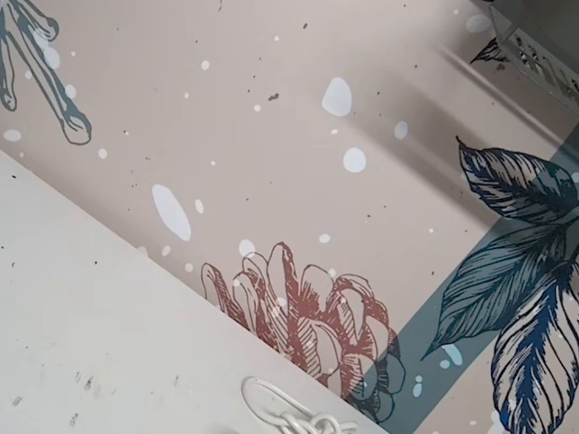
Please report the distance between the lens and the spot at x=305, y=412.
54.6 centimetres
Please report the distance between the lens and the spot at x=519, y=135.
58.9 centimetres
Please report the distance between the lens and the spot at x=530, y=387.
66.0 centimetres
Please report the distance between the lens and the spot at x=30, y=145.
58.0 centimetres
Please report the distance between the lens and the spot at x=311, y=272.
62.2 centimetres
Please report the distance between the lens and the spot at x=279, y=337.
64.1 centimetres
